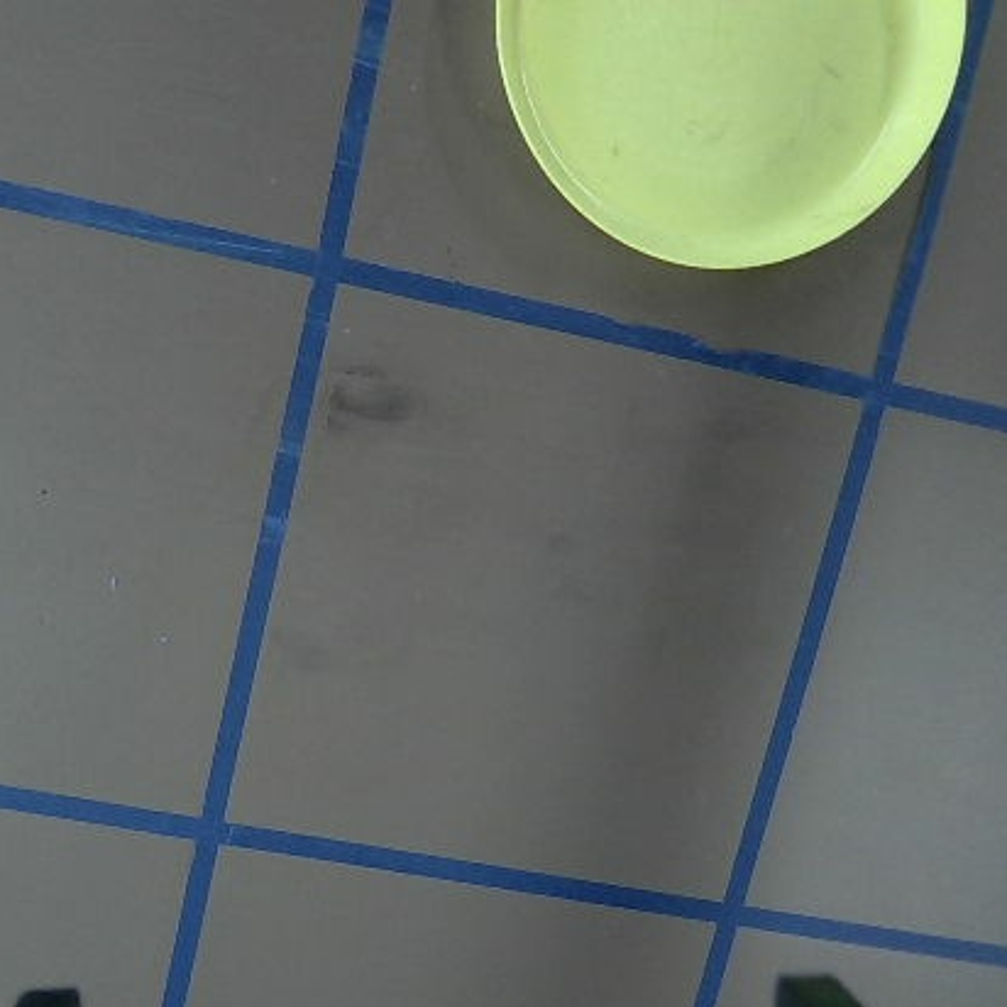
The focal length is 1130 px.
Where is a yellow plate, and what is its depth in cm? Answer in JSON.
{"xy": [732, 123], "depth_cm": 44.5}
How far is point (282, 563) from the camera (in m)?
0.465
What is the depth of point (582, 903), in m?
0.505
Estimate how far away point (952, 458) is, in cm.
48.3
